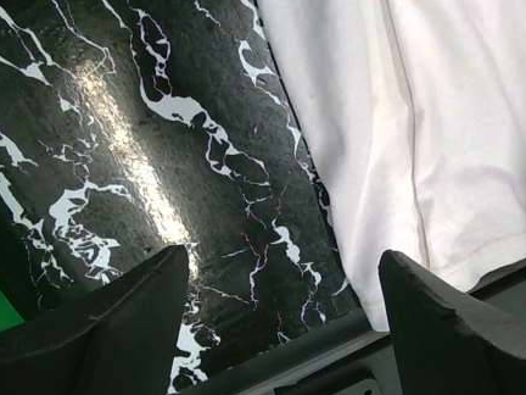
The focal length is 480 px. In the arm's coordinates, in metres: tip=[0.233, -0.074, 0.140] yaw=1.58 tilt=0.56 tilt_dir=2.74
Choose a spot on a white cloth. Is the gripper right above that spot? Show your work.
White cloth: at (436, 28)
Going straight down, the gripper lands at: (229, 153)
Offset right in the picture ≈ 0.109 m
Offset up in the picture ≈ 0.069 m
Picture right, in the arm's axes = (cos(yaw), sin(yaw)) = (cos(1.58), sin(1.58)) = (-0.009, 1.000)
Picture up, in the arm's axes = (-sin(yaw), cos(yaw)) = (-1.000, -0.009)
Move = offset right × picture right + offset up × picture up = 0.109 × (-0.009, 1.000) + 0.069 × (-1.000, -0.009) = (-0.070, 0.108) m
New position = tip + move = (0.233, -0.074) + (-0.070, 0.108) = (0.163, 0.034) m
Length of the move = √((-0.070)² + 0.108²) = 0.129 m
Lined up (within 0.02 m)? 0.129 ≥ 0.02, so no
